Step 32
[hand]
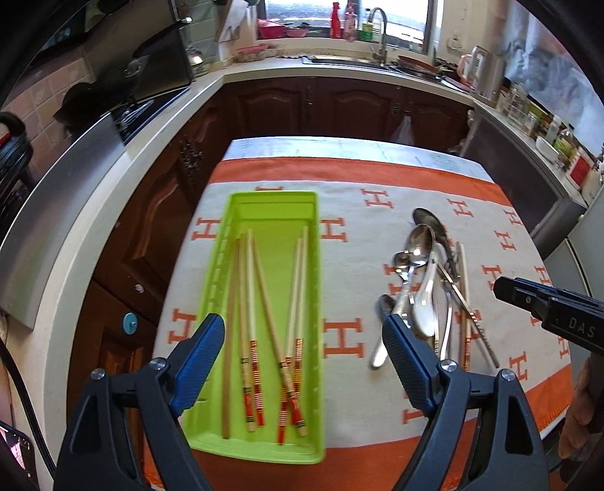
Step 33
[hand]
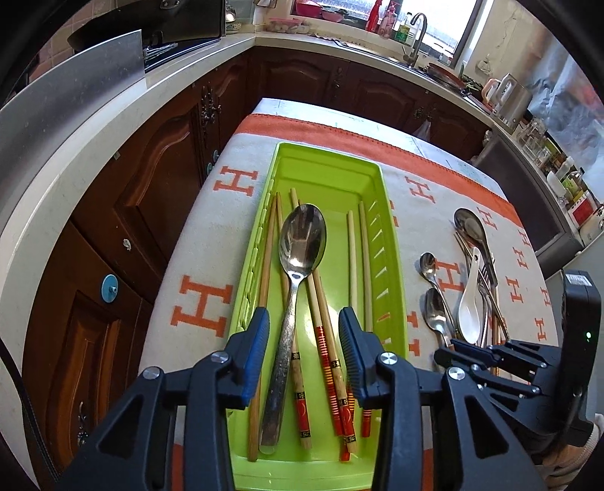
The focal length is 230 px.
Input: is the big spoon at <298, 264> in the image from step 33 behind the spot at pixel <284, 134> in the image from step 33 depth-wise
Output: No.
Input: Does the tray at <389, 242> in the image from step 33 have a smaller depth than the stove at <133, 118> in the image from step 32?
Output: Yes.
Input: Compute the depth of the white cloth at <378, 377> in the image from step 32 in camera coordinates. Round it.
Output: 0.21 m.
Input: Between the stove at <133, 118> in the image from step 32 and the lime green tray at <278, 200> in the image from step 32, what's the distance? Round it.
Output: 0.53 m.
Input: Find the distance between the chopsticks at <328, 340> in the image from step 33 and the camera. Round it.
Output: 0.17 m.
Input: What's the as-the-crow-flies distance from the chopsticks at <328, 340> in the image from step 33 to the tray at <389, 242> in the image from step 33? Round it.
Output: 0.10 m.
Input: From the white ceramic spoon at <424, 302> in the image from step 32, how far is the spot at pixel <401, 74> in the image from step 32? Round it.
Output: 0.97 m.
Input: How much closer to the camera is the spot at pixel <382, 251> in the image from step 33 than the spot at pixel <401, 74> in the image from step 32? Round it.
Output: 0.48 m.
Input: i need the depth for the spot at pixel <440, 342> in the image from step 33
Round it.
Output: 0.19 m.
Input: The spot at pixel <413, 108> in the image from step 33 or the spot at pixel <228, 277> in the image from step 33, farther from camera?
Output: The spot at pixel <413, 108> in the image from step 33.
